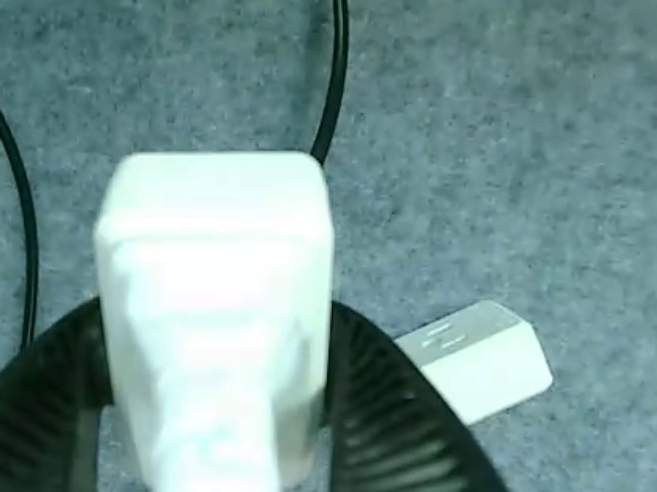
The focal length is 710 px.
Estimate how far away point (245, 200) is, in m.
0.097
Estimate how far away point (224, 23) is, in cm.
20.8
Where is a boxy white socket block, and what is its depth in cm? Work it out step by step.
Position in the image: (480, 354)
Edge pixels: (455, 312), (500, 411)
Span in the image = sqrt((500 - 455)**2 + (411 - 312)**2) = 109 px
Real span ~ 3.2 cm
Distance = focal length * real span / span in the image = 710 * 3.2 / 109 = 20.8 cm
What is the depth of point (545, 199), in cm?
21.9
